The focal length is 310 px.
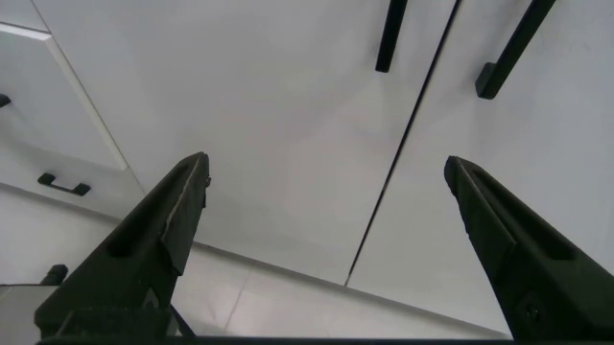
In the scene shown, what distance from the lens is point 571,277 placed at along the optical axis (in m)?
0.071

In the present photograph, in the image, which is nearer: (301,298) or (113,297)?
(113,297)

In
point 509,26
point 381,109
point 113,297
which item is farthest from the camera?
point 381,109

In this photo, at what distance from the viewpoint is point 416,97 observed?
28.8cm

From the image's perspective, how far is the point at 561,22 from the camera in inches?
8.74

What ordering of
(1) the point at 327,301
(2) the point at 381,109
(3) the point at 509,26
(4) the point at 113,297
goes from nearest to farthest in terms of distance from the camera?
(4) the point at 113,297 → (3) the point at 509,26 → (2) the point at 381,109 → (1) the point at 327,301

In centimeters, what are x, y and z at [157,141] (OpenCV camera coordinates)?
(-20.9, -4.3, 44.6)

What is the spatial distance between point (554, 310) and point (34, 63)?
518mm

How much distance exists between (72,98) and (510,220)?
0.497 metres

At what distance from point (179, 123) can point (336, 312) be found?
0.501m

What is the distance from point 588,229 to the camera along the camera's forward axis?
343mm

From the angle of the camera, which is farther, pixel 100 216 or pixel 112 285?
pixel 100 216

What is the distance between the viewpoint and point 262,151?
403mm

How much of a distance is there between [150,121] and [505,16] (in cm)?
40.3

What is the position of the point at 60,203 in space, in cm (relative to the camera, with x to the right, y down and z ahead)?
(-64.6, 8.4, 82.7)

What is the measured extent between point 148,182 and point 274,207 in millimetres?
231

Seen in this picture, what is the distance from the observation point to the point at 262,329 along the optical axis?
64.9 centimetres

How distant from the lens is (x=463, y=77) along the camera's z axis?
0.264 metres

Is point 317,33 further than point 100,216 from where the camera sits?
No

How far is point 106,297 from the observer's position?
6.5 cm

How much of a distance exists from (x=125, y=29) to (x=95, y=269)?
32.8 cm

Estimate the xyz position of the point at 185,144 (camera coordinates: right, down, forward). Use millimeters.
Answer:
(-165, -38, 434)

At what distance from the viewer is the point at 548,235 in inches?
3.28
